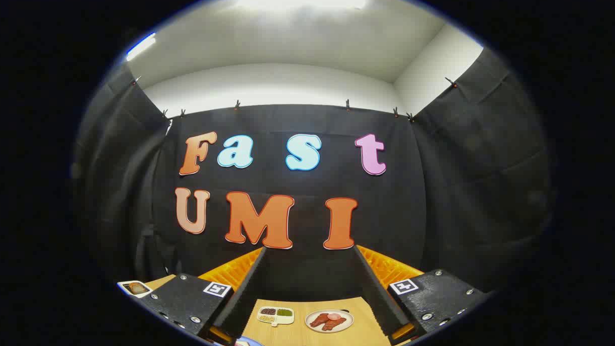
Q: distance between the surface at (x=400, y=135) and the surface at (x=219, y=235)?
The distance is about 132.6 centimetres.

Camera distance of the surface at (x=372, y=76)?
The depth is 211.0 centimetres.

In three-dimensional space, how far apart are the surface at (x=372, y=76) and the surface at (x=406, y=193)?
Somewhere around 240.1 centimetres.

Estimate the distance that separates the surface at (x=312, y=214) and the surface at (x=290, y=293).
That's roughly 52.7 centimetres.

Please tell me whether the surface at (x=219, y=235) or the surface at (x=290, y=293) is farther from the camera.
My answer is the surface at (x=219, y=235).

